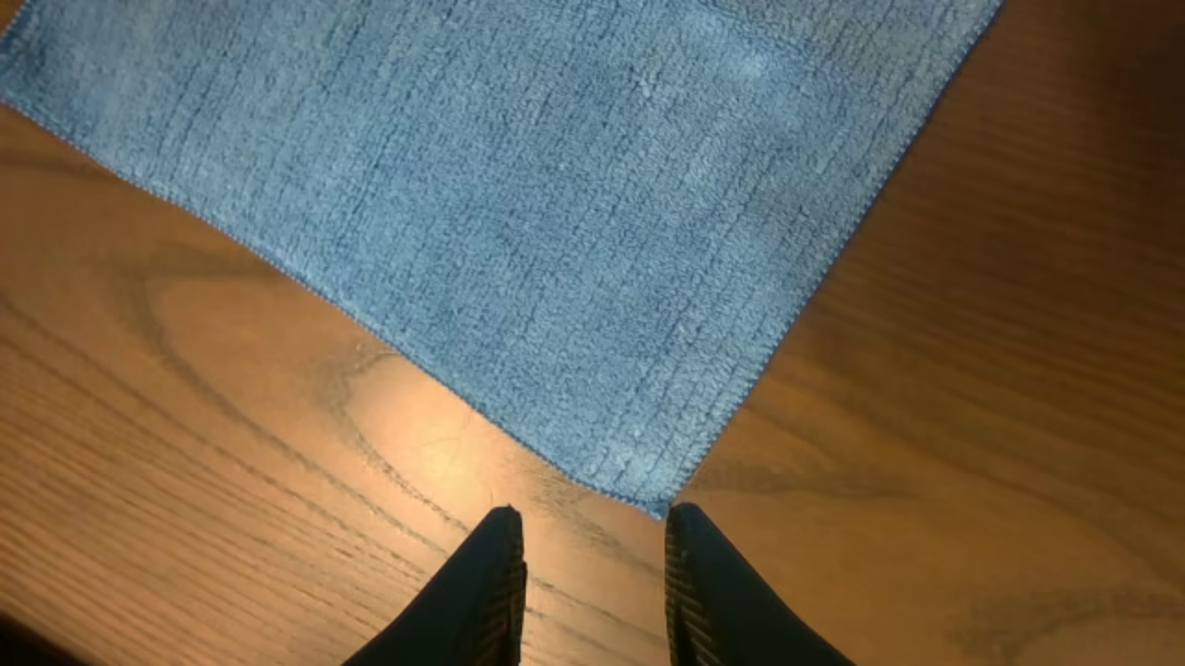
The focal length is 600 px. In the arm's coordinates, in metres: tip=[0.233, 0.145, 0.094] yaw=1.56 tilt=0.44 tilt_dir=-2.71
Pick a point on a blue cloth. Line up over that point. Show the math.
Blue cloth: pixel (561, 182)
Going straight down, the gripper lands at: (650, 424)
Gap right in the image ≈ -0.030 m
Gap up in the image ≈ 0.081 m
Image right, in the arm's axes = (cos(yaw), sin(yaw)) = (cos(1.56), sin(1.56)) = (0.011, 1.000)
Image up, in the arm's axes = (-sin(yaw), cos(yaw)) = (-1.000, 0.011)
Move = gap right × image right + gap up × image up = -0.030 × (0.011, 1.000) + 0.081 × (-1.000, 0.011) = (-0.081, -0.029) m
Goal = tip + move = (0.233, 0.145) + (-0.081, -0.029) = (0.152, 0.116) m
Distance to move = √((-0.081)² + (-0.029)²) = 0.086 m
Lined up to begin with (within 0.02 m)? 0.086 ≥ 0.02, so no
